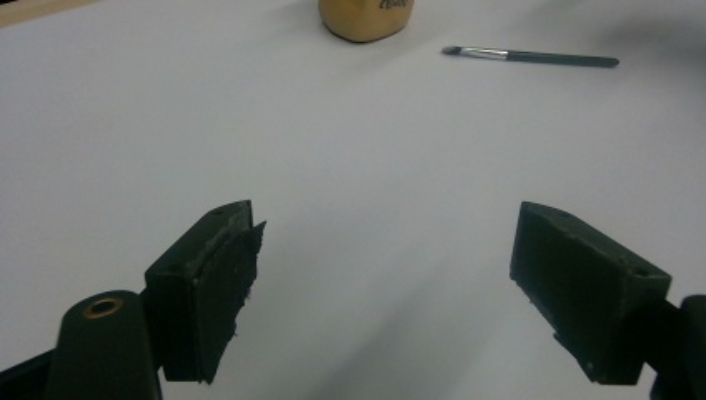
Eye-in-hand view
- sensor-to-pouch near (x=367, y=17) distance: 285 millimetres
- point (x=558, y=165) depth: 233 millimetres
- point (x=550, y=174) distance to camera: 227 millimetres
